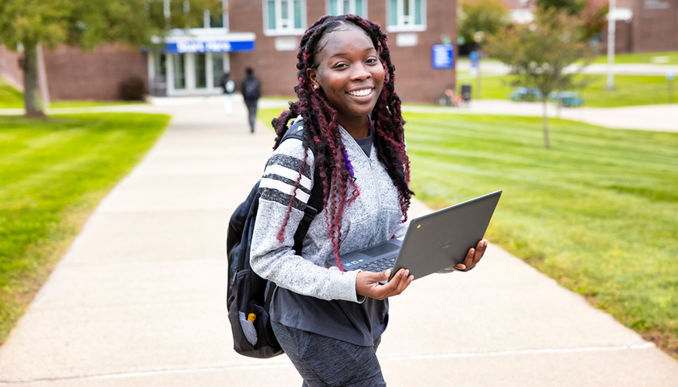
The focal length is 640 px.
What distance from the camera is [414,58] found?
37250mm

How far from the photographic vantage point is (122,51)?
36.5 m

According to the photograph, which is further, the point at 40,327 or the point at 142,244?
the point at 142,244

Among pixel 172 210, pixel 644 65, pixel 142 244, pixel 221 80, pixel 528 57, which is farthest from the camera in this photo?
pixel 644 65

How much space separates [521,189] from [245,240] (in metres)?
7.51

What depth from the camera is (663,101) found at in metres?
37.6

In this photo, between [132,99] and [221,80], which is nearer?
[221,80]

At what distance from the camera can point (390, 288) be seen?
1.83 meters

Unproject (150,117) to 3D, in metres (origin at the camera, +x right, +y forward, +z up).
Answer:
(-6.98, 23.62, 2.80)

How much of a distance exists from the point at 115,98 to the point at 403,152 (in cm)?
3807

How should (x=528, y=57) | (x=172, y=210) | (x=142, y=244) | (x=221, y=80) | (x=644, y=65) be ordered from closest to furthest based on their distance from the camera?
(x=142, y=244), (x=172, y=210), (x=528, y=57), (x=221, y=80), (x=644, y=65)

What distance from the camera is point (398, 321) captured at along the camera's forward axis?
14.7 feet

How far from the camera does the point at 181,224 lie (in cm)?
726

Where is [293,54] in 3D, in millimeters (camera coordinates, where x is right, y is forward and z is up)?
(-2695, 37781, 8219)

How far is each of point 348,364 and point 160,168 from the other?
998 cm

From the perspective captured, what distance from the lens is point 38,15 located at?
53.0ft

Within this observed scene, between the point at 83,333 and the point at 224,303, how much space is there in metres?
1.02

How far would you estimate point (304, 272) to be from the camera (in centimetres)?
192

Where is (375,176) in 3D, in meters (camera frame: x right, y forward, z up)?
(0.12, 2.14, 0.06)

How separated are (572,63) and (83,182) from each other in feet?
43.4

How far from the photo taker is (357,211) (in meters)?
2.04

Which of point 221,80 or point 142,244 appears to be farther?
point 221,80

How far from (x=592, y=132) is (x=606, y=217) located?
15887 millimetres
